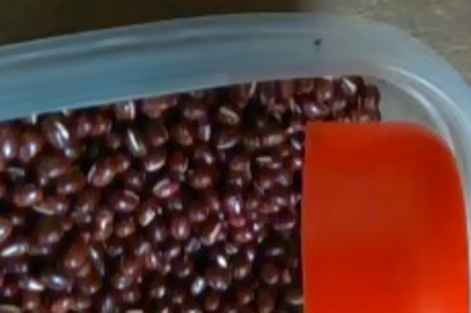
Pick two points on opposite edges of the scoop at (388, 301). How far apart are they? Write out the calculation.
Physical span: about 2.8 cm
Edge pixels: (306, 300), (470, 303)
Span in pixels = sqrt((470 - 306)^2 + (303 - 300)^2) = 164 px
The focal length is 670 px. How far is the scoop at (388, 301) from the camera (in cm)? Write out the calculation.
Depth = focal length * physical span / span in pixels = 670 * 2.8 / 164 = 11.4 cm
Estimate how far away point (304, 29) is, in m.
0.128
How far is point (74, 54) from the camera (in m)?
0.123
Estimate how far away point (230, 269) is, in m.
0.188
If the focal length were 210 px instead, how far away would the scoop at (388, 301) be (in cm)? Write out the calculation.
Depth = focal length * physical span / span in pixels = 210 * 2.8 / 164 = 3.6 cm
